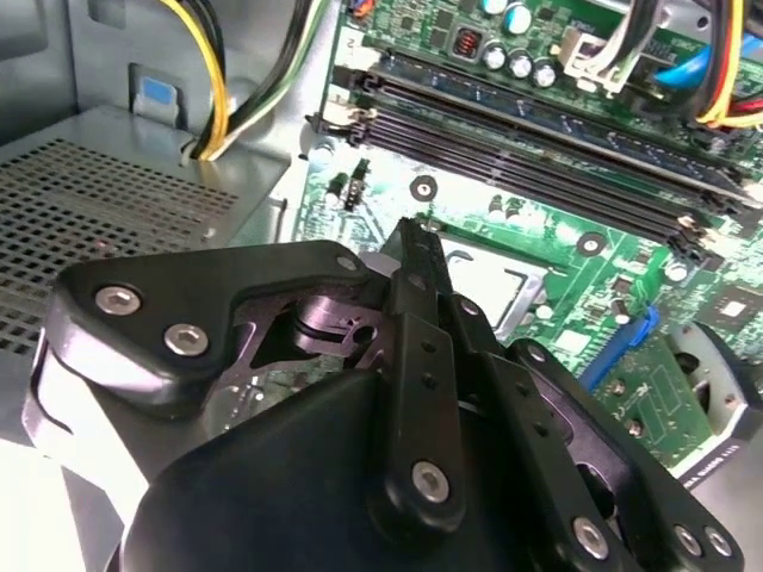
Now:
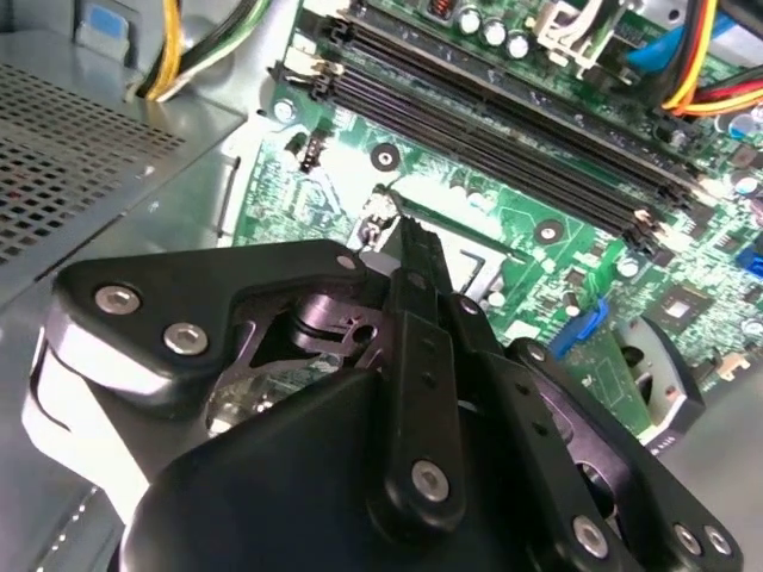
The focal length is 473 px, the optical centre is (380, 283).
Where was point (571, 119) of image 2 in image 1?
[603, 141]
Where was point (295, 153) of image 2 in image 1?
[338, 193]
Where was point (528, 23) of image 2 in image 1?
[553, 50]
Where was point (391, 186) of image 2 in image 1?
[431, 214]
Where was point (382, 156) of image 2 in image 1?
[420, 188]
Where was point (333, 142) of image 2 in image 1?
[373, 180]
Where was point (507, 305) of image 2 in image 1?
[555, 317]
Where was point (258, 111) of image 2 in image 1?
[299, 155]
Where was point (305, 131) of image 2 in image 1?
[346, 172]
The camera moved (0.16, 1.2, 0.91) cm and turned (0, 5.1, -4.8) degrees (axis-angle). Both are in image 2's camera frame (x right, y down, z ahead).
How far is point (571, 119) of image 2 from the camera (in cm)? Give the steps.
Same point in image 1: (603, 141)
Lens distortion: small
Without the rotation = (603, 141) rotated by (0, -5.1, 4.8) degrees = (564, 163)
Shift in y = 163 - 119 = 44 px
Pixels from centre = 163 - 283 = -120 px
Depth = (focal length · move down - pixels from centre · move ahead) / shift = (473 · 1.2 - (-120) · 0.91) / 44 = (567.6 - (-109.2)) / 44 = 676.8 / 44 = 15.4 cm
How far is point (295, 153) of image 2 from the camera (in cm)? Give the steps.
Same point in image 1: (338, 193)
Lens distortion: small
Without the rotation = (338, 193) rotated by (0, -5.1, 4.8) degrees = (303, 187)
Shift in y = 187 - 153 = 34 px
Pixels from centre = 187 - 283 = -96 px
Depth = (focal length · move down - pixels from centre · move ahead) / shift = (473 · 1.2 - (-96) · 0.91) / 34 = (567.6 - (-87.36)) / 34 = 654.96 / 34 = 19.3 cm
